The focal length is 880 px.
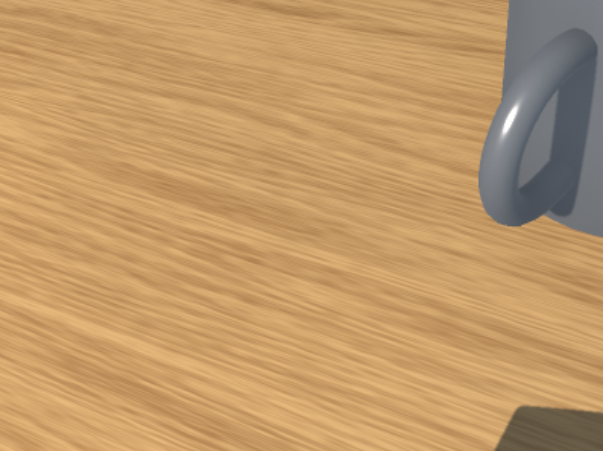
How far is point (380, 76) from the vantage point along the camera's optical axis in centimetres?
32.6

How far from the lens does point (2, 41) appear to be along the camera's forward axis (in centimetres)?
37.0

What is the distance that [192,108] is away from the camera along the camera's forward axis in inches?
12.86

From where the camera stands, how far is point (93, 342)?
260mm

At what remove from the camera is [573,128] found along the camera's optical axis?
9.52 inches

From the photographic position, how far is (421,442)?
0.227 meters

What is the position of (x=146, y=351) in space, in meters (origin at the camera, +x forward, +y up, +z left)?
(0.256, -0.037, 0.045)

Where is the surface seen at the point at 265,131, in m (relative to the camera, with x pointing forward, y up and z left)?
(0.314, 0.033, 0.013)

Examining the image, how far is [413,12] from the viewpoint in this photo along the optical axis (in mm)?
350

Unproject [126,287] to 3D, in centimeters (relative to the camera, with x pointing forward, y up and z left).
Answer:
(27.3, -1.9, 5.4)

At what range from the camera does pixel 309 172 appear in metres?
0.297

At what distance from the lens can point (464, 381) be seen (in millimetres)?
237
